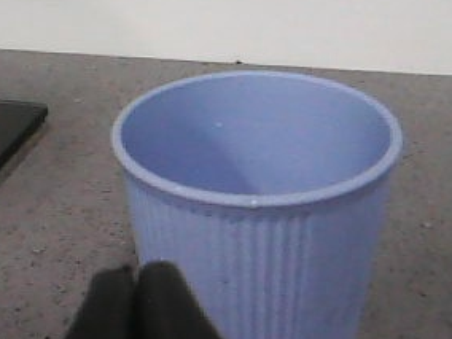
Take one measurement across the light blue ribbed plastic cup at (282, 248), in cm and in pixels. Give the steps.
Actual span ≈ 6.9 cm
Edges: (130, 212), (370, 270)
Span in the image = √((370 - 130)² + (270 - 212)²) = 247 px
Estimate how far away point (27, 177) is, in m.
0.423
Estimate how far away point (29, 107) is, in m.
0.480
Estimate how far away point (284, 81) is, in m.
0.258
